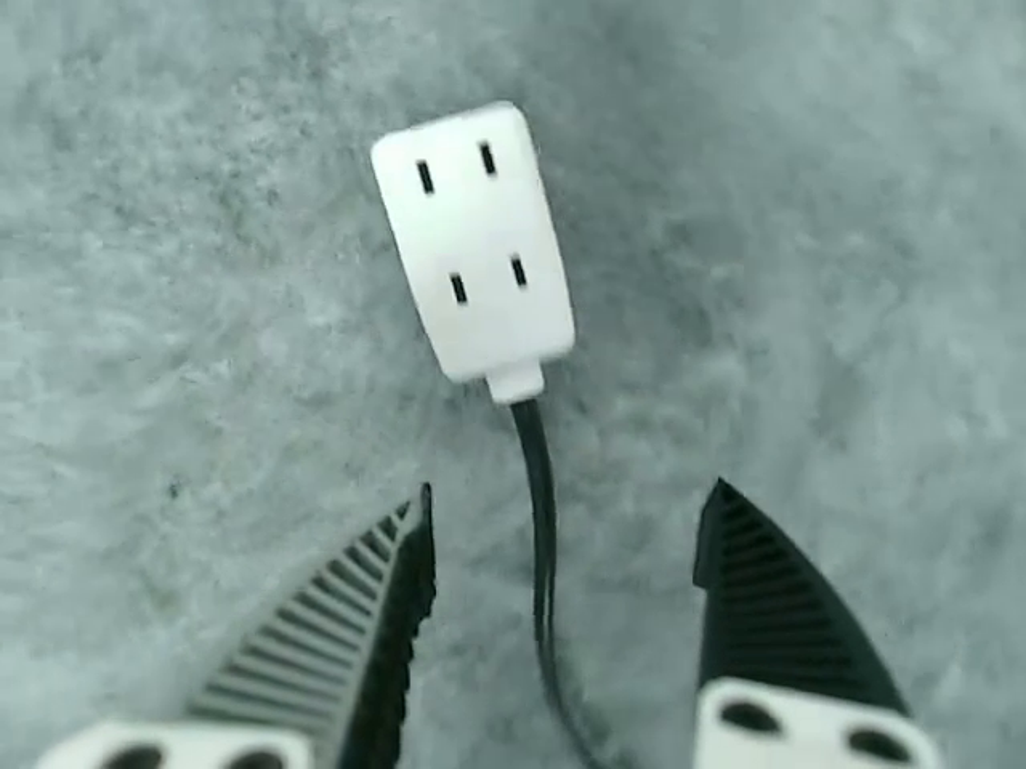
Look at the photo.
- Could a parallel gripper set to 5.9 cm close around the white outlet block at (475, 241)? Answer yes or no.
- yes
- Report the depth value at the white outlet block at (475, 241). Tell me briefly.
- 12.4 cm or so.
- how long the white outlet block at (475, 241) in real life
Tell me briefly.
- Best guess, 5.1 cm.
